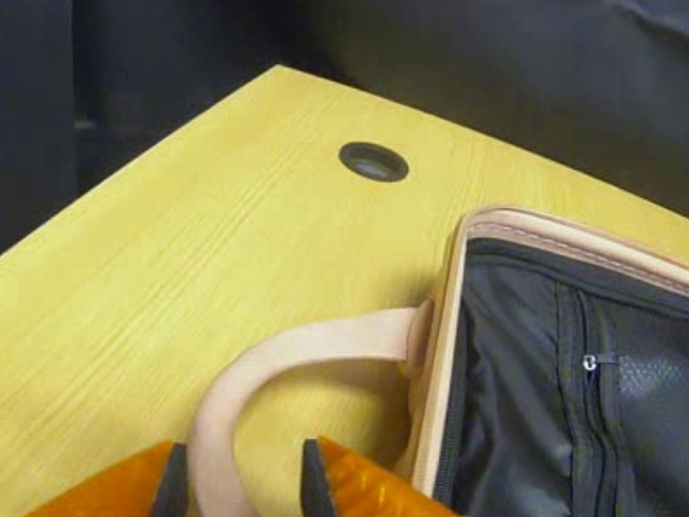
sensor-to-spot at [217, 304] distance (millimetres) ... 243
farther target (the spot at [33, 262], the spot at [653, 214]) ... spot at [653, 214]
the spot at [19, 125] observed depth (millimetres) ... 546
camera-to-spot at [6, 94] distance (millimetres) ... 510
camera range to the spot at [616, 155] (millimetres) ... 474
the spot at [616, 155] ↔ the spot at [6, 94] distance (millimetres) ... 644
